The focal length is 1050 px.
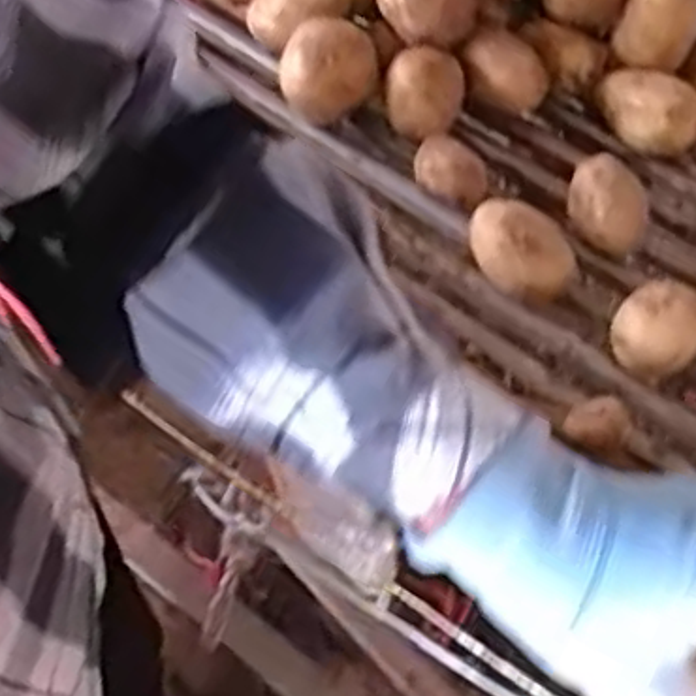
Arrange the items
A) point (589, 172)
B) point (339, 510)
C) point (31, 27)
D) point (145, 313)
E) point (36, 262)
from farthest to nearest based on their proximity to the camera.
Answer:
1. point (339, 510)
2. point (589, 172)
3. point (36, 262)
4. point (145, 313)
5. point (31, 27)

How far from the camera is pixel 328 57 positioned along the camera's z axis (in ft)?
2.101

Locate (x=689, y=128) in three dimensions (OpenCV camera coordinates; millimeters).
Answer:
(216, -138, 642)

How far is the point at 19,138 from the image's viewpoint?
33.1 cm

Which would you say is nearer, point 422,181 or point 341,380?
point 341,380

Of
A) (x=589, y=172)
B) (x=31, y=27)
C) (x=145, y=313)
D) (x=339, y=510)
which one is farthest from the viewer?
(x=339, y=510)

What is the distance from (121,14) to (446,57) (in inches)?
13.73

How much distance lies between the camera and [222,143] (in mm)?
378

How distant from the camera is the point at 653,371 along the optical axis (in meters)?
0.566

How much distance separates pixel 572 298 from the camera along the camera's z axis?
0.620 meters

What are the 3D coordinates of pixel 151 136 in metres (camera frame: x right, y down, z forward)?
(-0.068, -0.074, 0.370)

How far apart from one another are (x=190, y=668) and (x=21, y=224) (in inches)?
36.51

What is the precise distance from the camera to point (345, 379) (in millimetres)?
362

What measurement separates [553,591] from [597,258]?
319mm

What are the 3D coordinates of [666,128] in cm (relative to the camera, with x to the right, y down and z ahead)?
(20.1, -13.8, 64.0)

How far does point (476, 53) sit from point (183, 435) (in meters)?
0.326

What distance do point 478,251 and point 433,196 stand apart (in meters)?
0.059

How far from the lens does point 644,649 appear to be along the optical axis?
0.338 m

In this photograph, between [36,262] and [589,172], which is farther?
[589,172]

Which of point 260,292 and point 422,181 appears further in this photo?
point 422,181

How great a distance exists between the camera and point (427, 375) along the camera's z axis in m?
0.361

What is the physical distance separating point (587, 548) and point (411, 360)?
0.279 feet

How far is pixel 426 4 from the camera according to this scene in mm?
666
